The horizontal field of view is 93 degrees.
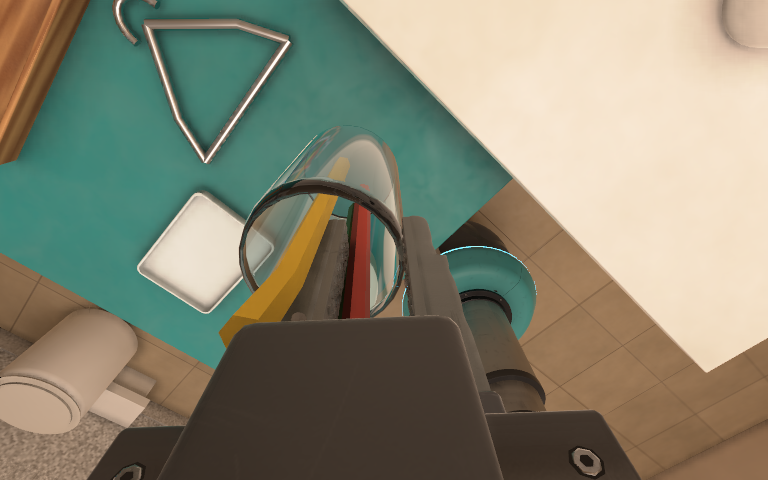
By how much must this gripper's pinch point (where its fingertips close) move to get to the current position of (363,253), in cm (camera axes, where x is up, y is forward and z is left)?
(-0.9, -0.6, 0.5)

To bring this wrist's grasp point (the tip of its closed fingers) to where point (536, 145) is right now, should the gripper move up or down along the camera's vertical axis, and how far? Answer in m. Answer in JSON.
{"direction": "up", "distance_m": 0.077}

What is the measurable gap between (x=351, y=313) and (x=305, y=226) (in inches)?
1.38

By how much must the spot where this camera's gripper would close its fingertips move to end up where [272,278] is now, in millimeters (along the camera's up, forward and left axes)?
(-13, -75, 25)

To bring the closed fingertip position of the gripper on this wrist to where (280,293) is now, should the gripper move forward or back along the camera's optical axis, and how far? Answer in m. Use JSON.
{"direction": "back", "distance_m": 0.081}

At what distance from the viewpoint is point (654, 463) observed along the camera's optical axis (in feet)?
6.211

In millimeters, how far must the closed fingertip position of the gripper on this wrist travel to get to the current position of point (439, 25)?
188

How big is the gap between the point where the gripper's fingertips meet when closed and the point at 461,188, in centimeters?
26.1

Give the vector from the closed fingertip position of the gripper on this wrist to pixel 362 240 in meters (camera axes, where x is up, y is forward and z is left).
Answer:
(-0.003, 0.006, 0.006)

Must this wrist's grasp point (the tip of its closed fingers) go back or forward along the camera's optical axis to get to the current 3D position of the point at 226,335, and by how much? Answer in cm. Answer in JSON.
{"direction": "back", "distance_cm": 9.5}

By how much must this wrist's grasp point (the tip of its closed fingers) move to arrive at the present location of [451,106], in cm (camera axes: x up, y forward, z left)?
(10.4, 12.3, -5.8)

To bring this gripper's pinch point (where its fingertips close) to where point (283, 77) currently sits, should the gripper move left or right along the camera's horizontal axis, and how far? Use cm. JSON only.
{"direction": "left", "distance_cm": 9.3}

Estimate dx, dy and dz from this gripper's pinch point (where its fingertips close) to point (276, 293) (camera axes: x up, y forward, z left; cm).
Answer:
(-1.5, -8.3, 2.1)

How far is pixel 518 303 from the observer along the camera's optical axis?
928mm

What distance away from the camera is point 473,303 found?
884mm

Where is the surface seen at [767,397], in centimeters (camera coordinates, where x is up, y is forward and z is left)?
(-72.8, 167.9, -177.2)

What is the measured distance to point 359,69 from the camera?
0.351 metres

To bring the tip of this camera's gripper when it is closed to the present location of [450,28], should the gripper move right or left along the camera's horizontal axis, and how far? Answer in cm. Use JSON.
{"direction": "right", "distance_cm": 5.3}

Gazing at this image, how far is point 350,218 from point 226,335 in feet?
0.528

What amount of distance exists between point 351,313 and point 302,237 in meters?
0.031
